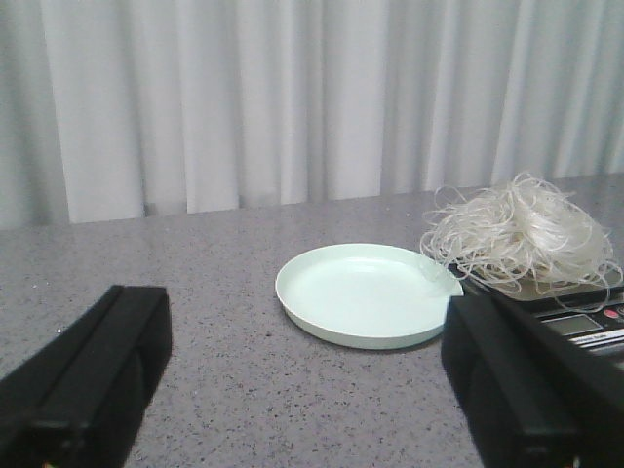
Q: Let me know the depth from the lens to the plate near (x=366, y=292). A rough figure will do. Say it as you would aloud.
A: fifty centimetres
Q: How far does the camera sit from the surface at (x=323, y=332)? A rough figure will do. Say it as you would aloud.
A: forty-one centimetres
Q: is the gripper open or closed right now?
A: open
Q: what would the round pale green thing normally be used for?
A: serving or holding food
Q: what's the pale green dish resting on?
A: the speckled grey countertop
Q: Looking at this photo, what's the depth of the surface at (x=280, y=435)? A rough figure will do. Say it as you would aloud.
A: thirty-two centimetres
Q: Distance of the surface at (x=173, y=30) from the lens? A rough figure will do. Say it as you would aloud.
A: sixty-six centimetres
